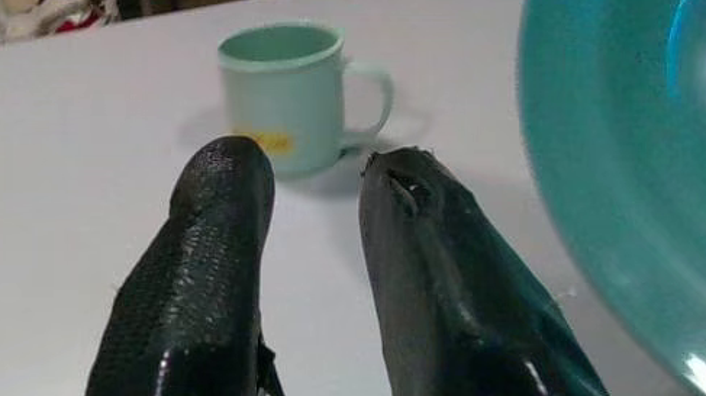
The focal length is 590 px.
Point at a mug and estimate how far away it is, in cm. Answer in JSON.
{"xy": [289, 99], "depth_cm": 35.6}
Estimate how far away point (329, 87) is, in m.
0.361
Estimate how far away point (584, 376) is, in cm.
6.0
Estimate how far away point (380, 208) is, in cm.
8.8
